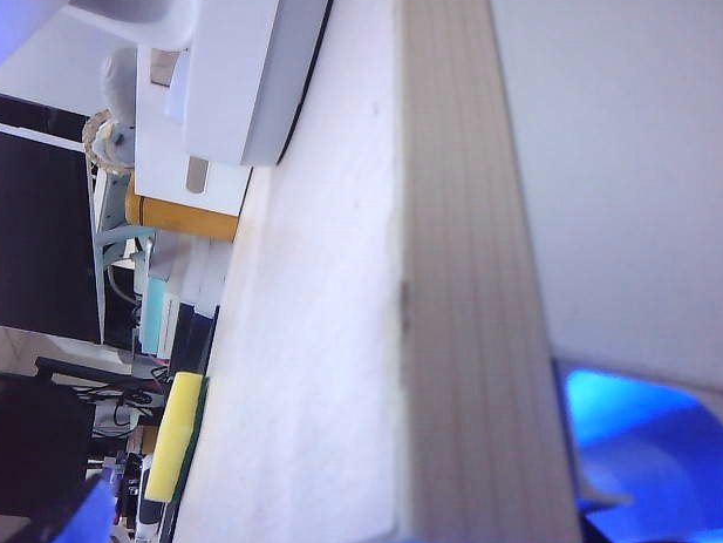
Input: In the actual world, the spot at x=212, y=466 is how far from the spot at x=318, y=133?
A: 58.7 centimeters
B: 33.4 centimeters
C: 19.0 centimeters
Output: C
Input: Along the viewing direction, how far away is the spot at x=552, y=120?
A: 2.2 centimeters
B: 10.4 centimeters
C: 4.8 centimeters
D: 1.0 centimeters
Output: B
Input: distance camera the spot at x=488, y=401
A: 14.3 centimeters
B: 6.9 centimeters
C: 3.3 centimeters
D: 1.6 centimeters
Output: B
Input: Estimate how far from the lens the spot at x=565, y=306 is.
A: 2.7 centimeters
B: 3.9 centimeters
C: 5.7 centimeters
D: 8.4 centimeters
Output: D
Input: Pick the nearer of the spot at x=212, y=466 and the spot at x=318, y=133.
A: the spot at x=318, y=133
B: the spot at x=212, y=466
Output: A
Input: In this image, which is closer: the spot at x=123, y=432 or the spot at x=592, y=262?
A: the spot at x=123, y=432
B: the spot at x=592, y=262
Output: B
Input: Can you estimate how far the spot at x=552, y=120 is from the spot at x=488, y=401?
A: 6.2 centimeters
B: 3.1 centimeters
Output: A
